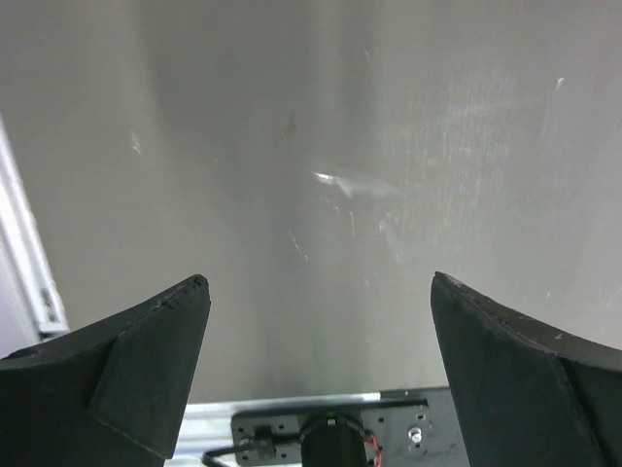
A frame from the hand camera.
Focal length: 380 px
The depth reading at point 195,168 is 29cm.
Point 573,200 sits 32cm from the camera.
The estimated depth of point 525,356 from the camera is 8cm.
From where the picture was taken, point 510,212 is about 32cm away.
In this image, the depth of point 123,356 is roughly 9cm.
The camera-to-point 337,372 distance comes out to 37cm.
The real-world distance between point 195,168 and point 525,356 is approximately 26cm.
